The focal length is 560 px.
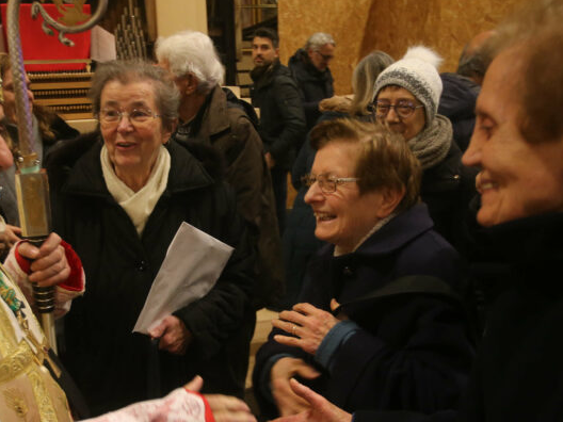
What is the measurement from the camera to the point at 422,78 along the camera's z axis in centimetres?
288

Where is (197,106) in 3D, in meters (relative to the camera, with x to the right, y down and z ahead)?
(-0.53, -0.65, 3.52)

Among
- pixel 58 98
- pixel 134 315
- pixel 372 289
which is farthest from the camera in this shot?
pixel 58 98

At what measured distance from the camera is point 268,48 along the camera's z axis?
5281mm

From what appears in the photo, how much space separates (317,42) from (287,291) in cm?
335

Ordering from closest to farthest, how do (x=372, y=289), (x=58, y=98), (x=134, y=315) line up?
(x=372, y=289)
(x=134, y=315)
(x=58, y=98)

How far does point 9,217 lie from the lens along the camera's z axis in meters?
2.56

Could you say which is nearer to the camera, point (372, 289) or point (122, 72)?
point (372, 289)

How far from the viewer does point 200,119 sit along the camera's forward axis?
3516 millimetres

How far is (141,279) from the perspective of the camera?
2.10m

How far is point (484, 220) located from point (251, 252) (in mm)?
1491

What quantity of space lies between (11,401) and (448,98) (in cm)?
282

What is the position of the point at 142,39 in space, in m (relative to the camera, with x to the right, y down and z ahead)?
(-1.62, -1.97, 6.52)

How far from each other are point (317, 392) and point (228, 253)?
2.72 feet

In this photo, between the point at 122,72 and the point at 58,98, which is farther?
the point at 58,98

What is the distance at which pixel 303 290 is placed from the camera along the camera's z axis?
2.01m

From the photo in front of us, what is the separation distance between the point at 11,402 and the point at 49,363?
280 millimetres

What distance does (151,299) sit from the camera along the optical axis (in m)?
2.07

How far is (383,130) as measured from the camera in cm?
183

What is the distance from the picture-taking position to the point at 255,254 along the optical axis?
8.34 feet

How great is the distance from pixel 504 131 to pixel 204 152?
1648 millimetres

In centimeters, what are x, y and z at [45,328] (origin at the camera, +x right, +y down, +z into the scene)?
(-71, 35, 161)

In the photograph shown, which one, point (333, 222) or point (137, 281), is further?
point (137, 281)
